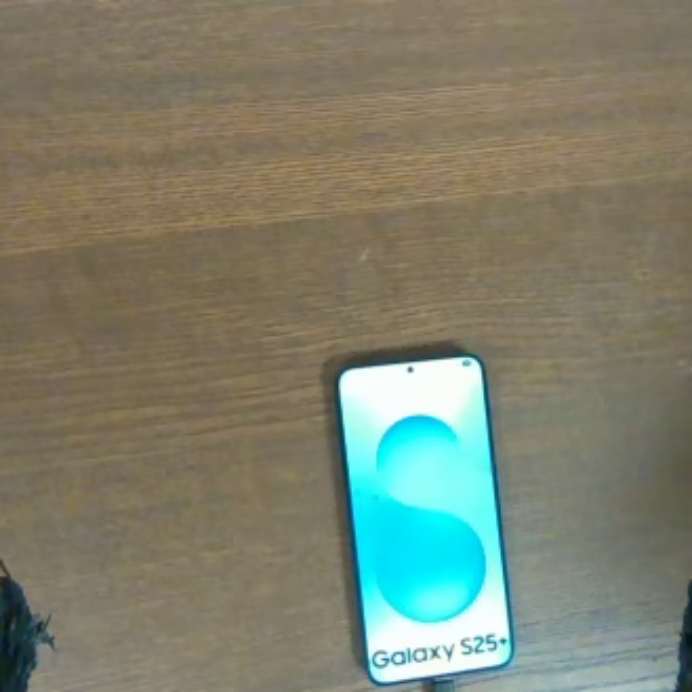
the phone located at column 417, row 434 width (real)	7.4 centimetres
